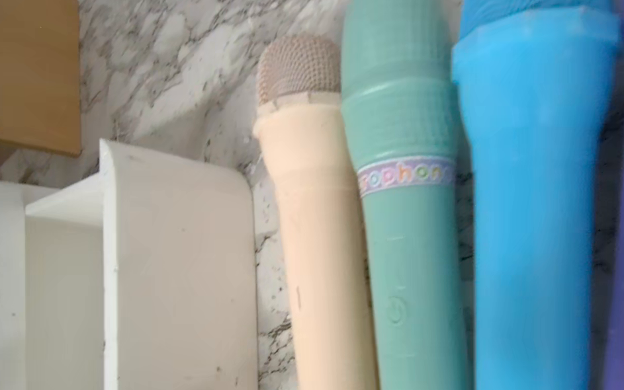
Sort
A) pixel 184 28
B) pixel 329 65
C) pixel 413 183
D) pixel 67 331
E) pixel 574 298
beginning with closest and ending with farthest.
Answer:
pixel 574 298 → pixel 413 183 → pixel 329 65 → pixel 67 331 → pixel 184 28

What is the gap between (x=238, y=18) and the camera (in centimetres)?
30.1

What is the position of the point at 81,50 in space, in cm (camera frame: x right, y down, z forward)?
(-22.0, -12.5, 49.0)

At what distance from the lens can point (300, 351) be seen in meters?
0.18

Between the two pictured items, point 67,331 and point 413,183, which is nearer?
point 413,183

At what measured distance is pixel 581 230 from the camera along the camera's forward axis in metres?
0.12

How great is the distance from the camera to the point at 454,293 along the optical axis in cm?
14.7

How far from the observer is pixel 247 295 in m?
0.26

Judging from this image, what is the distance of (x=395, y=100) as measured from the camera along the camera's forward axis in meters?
0.15

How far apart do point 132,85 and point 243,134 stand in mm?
159

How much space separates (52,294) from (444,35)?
0.931ft

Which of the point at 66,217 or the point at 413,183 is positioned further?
the point at 66,217

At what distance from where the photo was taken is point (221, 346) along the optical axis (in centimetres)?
24.0

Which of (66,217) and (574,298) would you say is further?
(66,217)

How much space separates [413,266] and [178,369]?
0.451 feet

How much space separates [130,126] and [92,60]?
11.0 cm

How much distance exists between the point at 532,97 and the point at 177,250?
0.18 meters

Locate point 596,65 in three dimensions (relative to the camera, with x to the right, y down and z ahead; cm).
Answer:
(7.6, -3.2, 11.6)

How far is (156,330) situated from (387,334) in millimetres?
122

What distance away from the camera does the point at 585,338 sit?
0.12 m

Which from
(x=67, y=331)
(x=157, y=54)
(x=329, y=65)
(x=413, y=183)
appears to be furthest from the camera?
(x=157, y=54)

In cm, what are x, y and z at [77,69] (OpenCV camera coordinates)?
(-22.2, -10.7, 48.4)

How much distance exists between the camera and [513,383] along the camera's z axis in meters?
0.12
